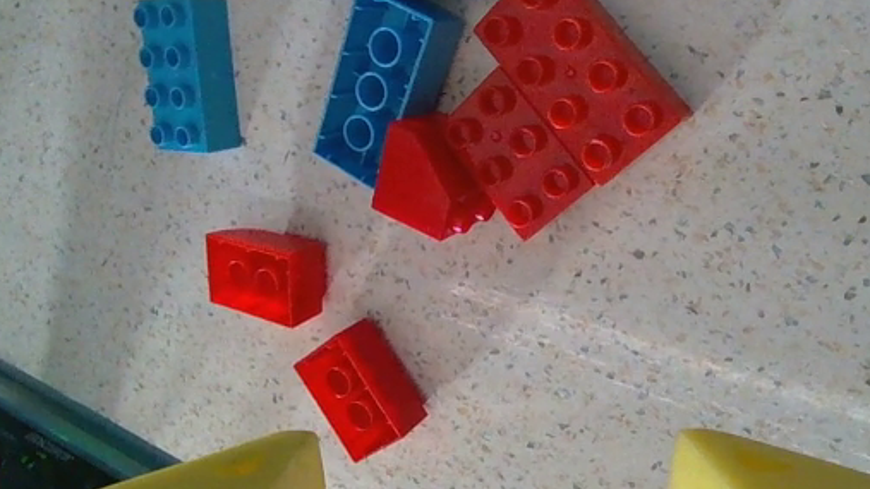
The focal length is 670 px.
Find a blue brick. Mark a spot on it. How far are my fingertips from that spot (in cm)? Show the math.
Where the fingertips would meet: at (494, 464), depth ~ 9.3 cm
Blue brick: at (191, 96), depth ~ 27.3 cm
Ahead = object depth - fingertip depth = 27.3 - 9.3 = 18.0 cm
Right of the fingertips ~ -12.1 cm
Down from the fingertips ~ -8.3 cm
Total distance = sqrt(ahead**2 + right**2 + down**2) = sqrt(18.0**2 + (-12.1)**2 + (-8.3)**2) = 23.2 cm
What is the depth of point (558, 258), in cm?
23.6
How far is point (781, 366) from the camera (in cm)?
20.8
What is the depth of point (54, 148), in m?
0.361
